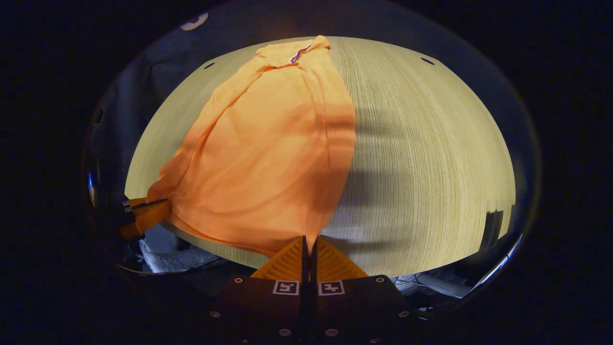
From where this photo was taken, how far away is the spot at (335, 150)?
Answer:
The depth is 0.154 metres.
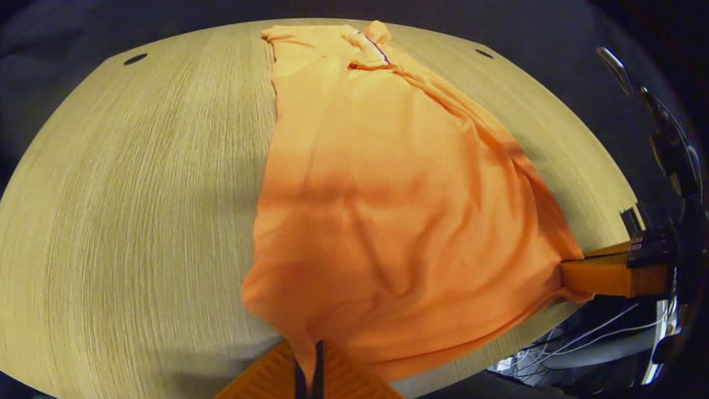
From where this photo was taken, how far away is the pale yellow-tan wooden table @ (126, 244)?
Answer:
The depth is 0.132 metres.
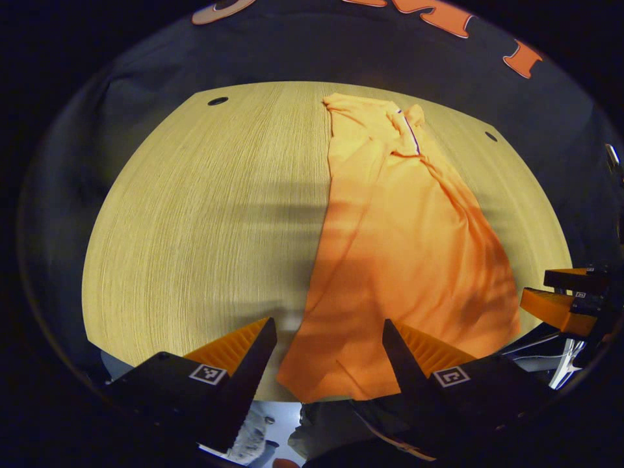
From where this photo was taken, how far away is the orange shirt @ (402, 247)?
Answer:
The depth is 0.209 metres.
